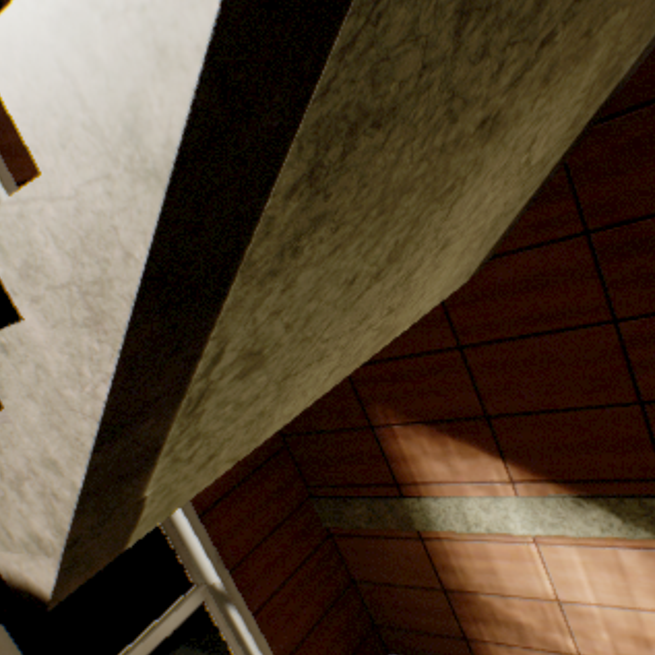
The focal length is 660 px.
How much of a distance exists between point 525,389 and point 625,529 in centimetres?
106

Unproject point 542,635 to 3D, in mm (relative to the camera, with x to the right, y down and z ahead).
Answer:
(1599, 2278, 4652)

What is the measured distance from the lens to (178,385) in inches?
53.4

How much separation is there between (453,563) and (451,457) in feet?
3.30

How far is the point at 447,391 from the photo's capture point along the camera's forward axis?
13.9 ft

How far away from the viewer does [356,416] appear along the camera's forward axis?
489 centimetres

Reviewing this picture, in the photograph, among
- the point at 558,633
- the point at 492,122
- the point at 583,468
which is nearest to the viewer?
the point at 492,122

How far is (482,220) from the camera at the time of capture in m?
2.59

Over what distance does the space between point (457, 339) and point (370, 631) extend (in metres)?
3.26

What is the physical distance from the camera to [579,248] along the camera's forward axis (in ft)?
10.8

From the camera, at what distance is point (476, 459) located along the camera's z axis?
14.2 ft

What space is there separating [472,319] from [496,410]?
0.63 m

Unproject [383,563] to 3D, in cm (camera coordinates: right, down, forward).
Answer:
(49, 197, 545)

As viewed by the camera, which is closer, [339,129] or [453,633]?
[339,129]

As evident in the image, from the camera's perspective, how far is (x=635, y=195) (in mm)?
3019

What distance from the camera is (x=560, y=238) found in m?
3.34

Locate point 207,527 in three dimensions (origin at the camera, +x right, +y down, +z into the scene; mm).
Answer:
(-836, 1462, 4933)

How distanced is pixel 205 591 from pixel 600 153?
13.3 feet

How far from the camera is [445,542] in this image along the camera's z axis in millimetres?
4874

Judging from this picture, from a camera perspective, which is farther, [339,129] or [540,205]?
[540,205]

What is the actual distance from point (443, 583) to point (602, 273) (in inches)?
117

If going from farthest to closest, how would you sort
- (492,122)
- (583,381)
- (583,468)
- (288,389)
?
(583,468)
(583,381)
(288,389)
(492,122)

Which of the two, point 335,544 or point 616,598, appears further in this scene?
point 335,544
